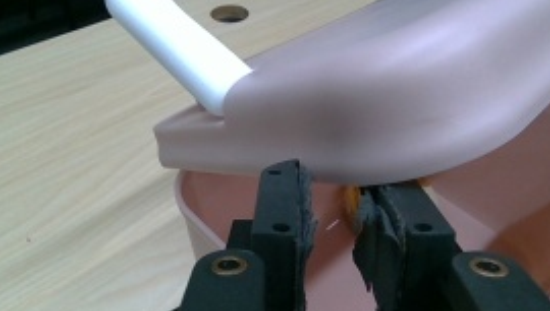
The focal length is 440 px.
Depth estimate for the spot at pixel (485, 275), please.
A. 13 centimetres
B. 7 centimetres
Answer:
B.
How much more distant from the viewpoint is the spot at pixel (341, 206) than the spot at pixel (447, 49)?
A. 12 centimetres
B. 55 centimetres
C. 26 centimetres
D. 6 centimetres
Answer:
C.
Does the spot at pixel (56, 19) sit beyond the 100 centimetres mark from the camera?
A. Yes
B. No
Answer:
A.
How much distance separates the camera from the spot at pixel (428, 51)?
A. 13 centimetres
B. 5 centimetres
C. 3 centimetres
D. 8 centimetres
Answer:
D.
